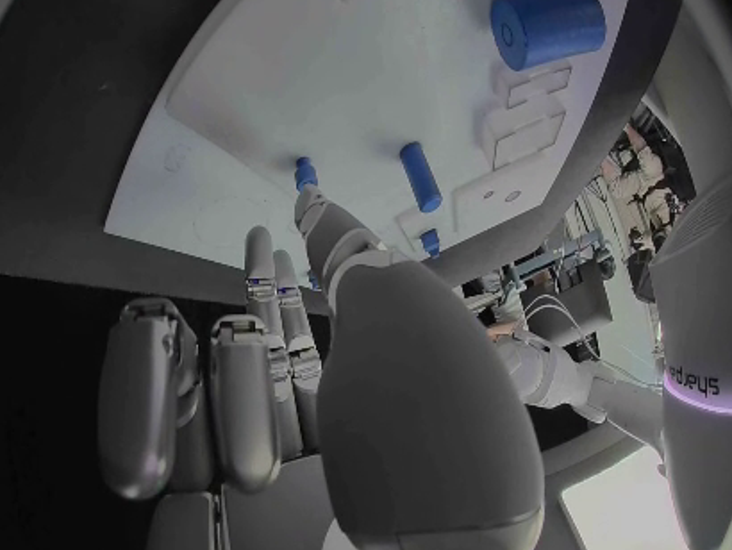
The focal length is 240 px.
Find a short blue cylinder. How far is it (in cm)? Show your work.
Location: (420, 174)
Edges: (409, 145), (432, 209)
Size in the image = √((432 - 409)² + (209 - 145)²) = 68 px
Real size ≈ 4.1 cm
Depth = focal length × real size / size in the image = 240 × 4.1 / 68 = 14.5 cm
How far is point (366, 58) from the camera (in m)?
0.094
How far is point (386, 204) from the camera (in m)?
0.222
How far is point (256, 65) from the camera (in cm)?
8.2
